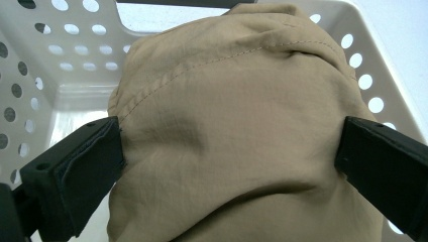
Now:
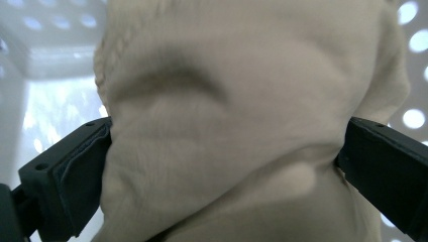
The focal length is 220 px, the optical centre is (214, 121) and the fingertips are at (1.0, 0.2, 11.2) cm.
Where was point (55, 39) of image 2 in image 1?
[81, 78]
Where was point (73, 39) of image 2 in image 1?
[96, 79]
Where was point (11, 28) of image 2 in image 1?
[46, 68]
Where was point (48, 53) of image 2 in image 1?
[75, 89]
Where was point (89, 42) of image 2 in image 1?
[109, 82]
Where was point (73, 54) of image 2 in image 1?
[95, 91]
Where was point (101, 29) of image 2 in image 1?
[120, 73]
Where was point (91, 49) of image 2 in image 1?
[109, 89]
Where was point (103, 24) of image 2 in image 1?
[121, 71]
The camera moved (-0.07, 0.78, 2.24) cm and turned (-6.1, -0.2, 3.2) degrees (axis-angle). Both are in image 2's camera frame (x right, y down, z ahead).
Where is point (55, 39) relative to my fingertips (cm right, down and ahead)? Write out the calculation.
Same point in image 1: (81, 78)
Lens distortion: small
With the camera's turn undone = (81, 78) rotated by (6.1, 0.2, -3.2) degrees = (76, 61)
Shift in y = 61 − 39 = 22 px
Pixels from centre = 61 − 121 = -60 px
Depth = (focal length × move down − pixels from centre × move ahead) ÷ shift = (220 × 0.78 − (-60) × 2.24) ÷ 22 = (171.6 − (-134.4)) ÷ 22 = 306 ÷ 22 = 13.9 cm
Right of the camera ≈ -10.2 cm
Down from the camera ≈ -5.2 cm
Offset = (right, down, depth) − fingertips = (-10.2, -5.2, 13.9) − (1.0, 0.2, 11.2) = (-11.2, -5.4, 2.7) cm
Between the fingers? no
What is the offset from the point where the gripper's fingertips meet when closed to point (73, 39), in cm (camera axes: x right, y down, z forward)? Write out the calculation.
Same point in image 1: (96, 79)
Lens distortion: small
With the camera's turn undone = (96, 79) rotated by (6.1, 0.2, -3.2) degrees = (91, 61)
Shift in y = 61 − 39 = 22 px
Pixels from centre = 61 − 121 = -60 px
Depth = (focal length × move down − pixels from centre × move ahead) ÷ shift = (220 × 0.78 − (-60) × 2.24) ÷ 22 = (171.6 − (-134.4)) ÷ 22 = 306 ÷ 22 = 13.9 cm
Right of the camera = (x − centre x) × depth ÷ focal length = (73 − 214) × 13.9 ÷ 220 = -8.9 cm
Down from the camera = (y − centre y) × depth ÷ focal length = (39 − 121) × 13.9 ÷ 220 = -5.2 cm
Offset = (right, down, depth) − fingertips = (-8.9, -5.2, 13.9) − (1.0, 0.2, 11.2) = (-9.9, -5.4, 2.7) cm
Between the fingers? no
